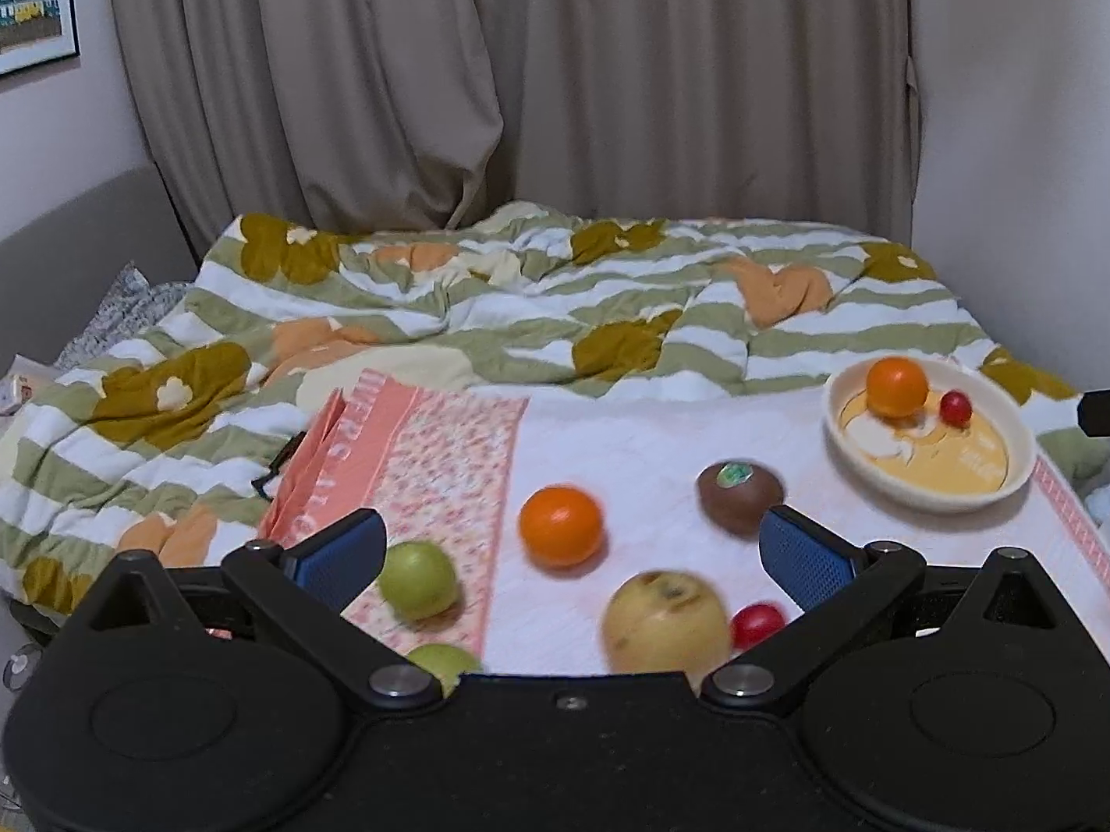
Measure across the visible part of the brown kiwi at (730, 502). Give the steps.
True size ≈ 5.2 cm
Edge pixels: (713, 525), (760, 464)
Size in the image = sqrt((760 - 713)^2 + (525 - 464)^2) = 77 px
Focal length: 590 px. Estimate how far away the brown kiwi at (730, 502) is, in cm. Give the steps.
Distance = focal length * true size / size in the image = 590 * 5.2 / 77 = 39.8 cm
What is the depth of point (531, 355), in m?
0.917
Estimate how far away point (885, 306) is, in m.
0.972
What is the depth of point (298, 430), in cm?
80.9
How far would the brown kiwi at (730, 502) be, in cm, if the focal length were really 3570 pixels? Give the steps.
Distance = focal length * true size / size in the image = 3570 * 5.2 / 77 = 241.1 cm
